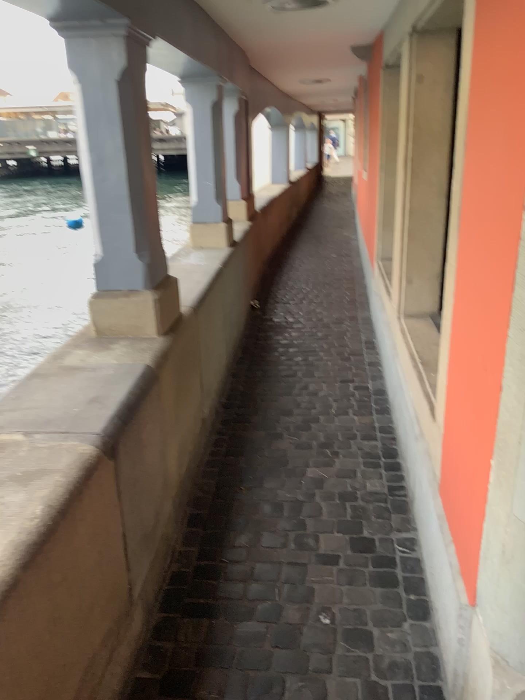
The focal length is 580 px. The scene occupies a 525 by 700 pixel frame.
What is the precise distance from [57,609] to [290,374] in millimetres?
2606

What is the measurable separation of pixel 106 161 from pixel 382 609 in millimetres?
1823

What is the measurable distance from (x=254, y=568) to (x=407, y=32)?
99.0 inches

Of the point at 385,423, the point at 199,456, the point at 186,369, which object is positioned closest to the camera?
the point at 186,369

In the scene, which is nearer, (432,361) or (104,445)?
(104,445)

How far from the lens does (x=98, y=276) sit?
2295 mm

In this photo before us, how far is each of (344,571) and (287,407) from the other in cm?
134

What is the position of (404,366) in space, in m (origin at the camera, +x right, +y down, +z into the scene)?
(0.67, 0.11, 2.71)

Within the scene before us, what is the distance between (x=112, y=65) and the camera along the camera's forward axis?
2023 mm

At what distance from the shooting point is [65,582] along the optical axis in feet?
4.24

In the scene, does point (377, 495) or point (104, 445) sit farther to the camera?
point (377, 495)

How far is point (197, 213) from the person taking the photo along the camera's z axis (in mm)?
4062

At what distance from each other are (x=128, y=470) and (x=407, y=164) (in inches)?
82.7

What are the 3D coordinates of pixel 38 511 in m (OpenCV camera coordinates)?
(-0.48, 0.36, 1.25)

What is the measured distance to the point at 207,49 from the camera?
3.12m

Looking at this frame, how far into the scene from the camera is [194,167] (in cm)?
397

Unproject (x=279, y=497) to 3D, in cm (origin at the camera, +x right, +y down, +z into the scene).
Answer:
(8, 66, 248)

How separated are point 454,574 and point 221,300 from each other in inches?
96.5

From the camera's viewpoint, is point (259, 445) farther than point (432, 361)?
Yes

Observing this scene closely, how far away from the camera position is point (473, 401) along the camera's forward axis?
4.65ft

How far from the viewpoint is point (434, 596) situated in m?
1.72

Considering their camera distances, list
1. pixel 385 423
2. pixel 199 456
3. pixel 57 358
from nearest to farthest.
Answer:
1. pixel 57 358
2. pixel 199 456
3. pixel 385 423

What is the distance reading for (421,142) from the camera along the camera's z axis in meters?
2.84
